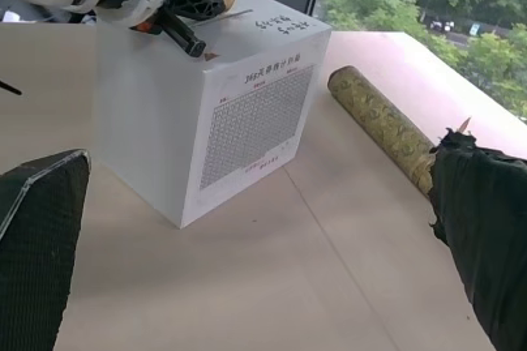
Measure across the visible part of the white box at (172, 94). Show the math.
True span ≈ 19.0 cm
Opposite edges: (98, 72), (300, 134)
Apparent span = √((300 - 98)² + (134 - 72)²) = 211 px
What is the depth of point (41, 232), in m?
0.076
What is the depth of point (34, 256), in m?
0.074
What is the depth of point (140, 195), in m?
0.431
